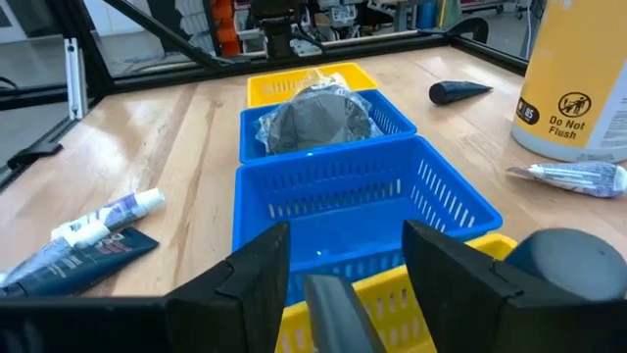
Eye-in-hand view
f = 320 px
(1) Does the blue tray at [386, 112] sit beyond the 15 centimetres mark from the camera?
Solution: yes
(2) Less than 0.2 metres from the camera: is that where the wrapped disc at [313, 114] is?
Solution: no
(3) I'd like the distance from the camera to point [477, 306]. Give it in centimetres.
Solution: 6.5 centimetres
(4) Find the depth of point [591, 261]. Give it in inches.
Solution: 3.2 inches
